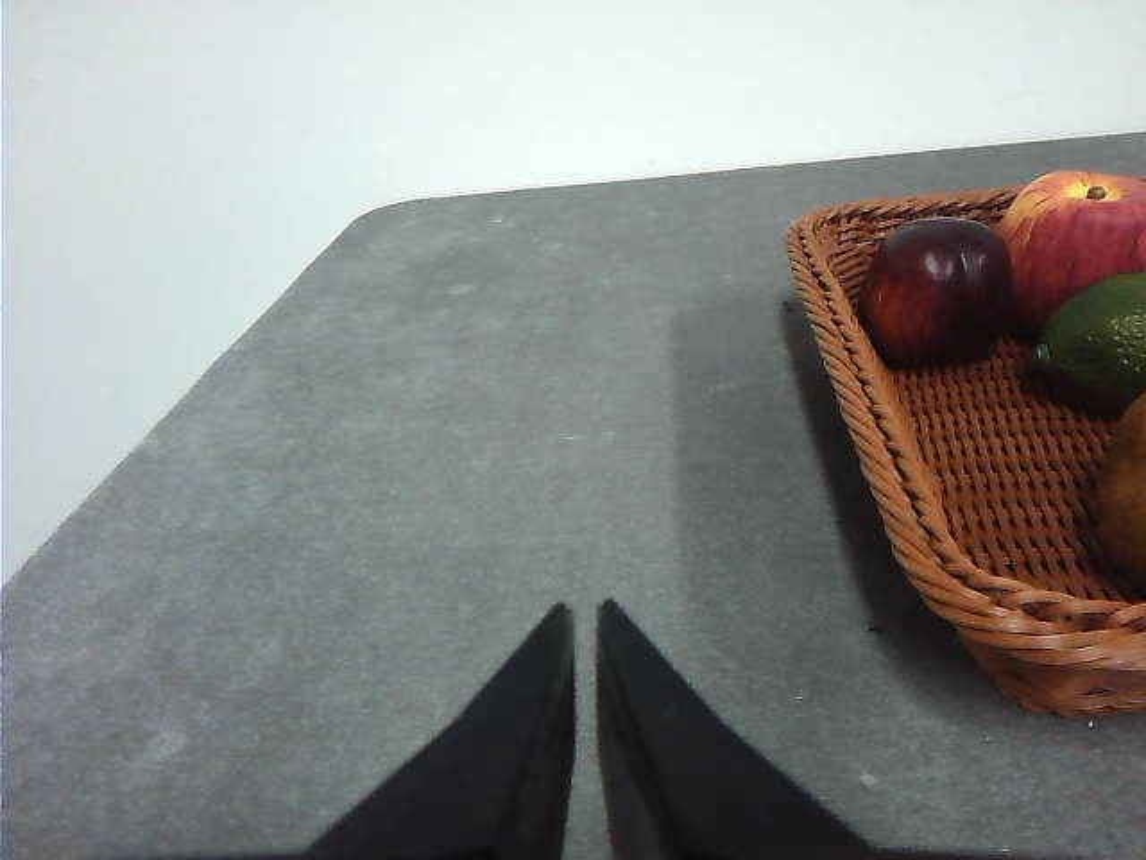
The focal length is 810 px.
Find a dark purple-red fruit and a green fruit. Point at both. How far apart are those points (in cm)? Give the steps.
Dark purple-red fruit: pixel (937, 300), depth ≈ 34.3 cm
Green fruit: pixel (1093, 348), depth ≈ 30.9 cm
Gap in the image plane ≈ 5.0 cm
Depth gap = 34.3 - 30.9 = 3.4 cm
Distance = sqrt(gap in the image plane^2 + depth gap^2) = sqrt(5.0^2 + 3.4^2) = 6.0 cm
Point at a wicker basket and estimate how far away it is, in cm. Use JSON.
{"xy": [980, 466], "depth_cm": 31.2}
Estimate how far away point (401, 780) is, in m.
0.078
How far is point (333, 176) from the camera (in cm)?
73.8
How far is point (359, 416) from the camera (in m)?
0.423
